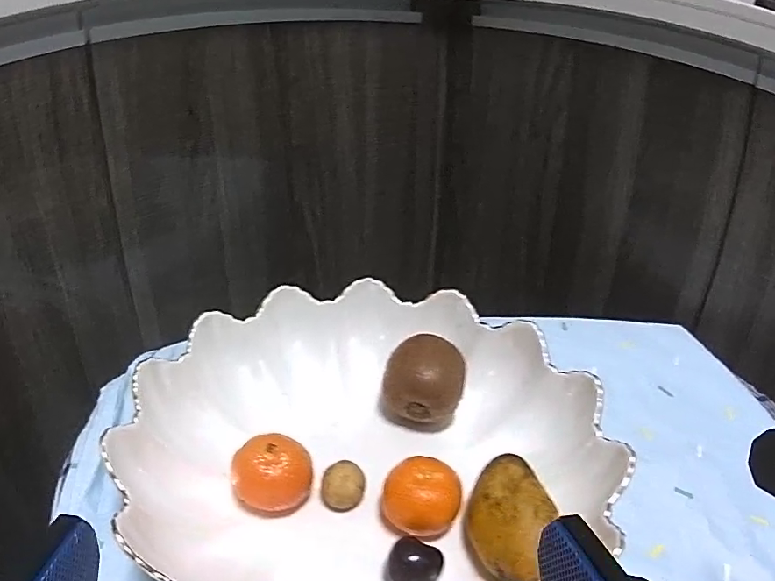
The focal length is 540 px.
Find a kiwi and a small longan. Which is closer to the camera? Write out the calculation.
Kiwi: pixel (423, 379), depth ≈ 33.8 cm
Small longan: pixel (341, 484), depth ≈ 29.7 cm
Compare the depths: 29.7 < 33.8
Answer: small longan
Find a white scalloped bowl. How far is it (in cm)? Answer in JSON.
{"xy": [185, 420], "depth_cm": 32.5}
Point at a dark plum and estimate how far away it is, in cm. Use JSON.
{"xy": [414, 565], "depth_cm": 25.2}
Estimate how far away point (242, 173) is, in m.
0.50
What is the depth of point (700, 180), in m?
0.41
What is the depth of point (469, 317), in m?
0.37
